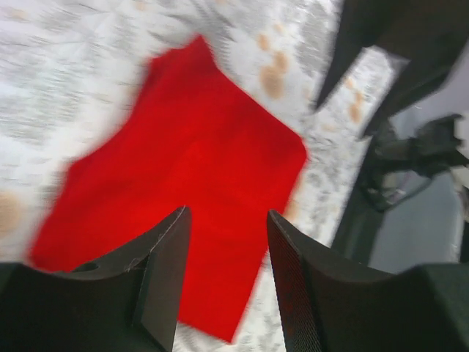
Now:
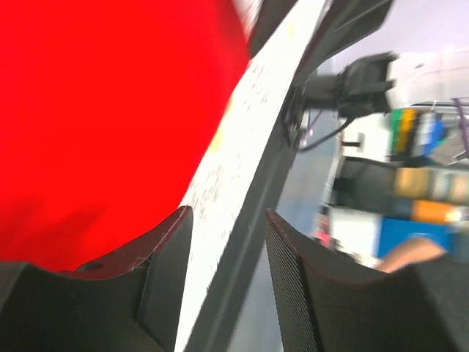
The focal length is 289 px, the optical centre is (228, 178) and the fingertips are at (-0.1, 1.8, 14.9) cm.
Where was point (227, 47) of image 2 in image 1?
[283, 152]
